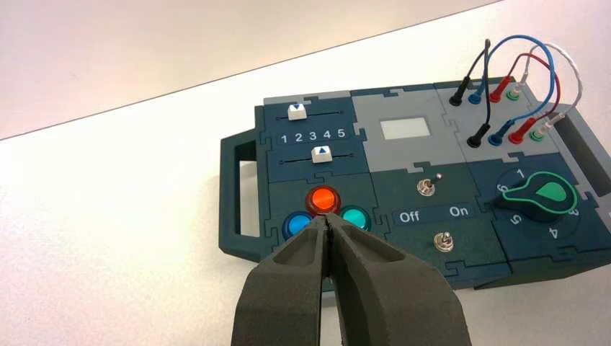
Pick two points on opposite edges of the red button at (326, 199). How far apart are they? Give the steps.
Real span ≈ 3.1 cm
Opposite edges: (306, 202), (339, 198)
Span in pixels = √((339 - 306)² + (202 - 198)²) = 33 px
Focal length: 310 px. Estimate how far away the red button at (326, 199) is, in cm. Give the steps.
Depth = focal length × real span / span in pixels = 310 × 3.1 / 33 = 29.1 cm
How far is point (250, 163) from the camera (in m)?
0.408
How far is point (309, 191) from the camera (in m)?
0.293
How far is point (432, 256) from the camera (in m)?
0.266
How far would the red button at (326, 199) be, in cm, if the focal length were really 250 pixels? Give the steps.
Depth = focal length × real span / span in pixels = 250 × 3.1 / 33 = 23.5 cm
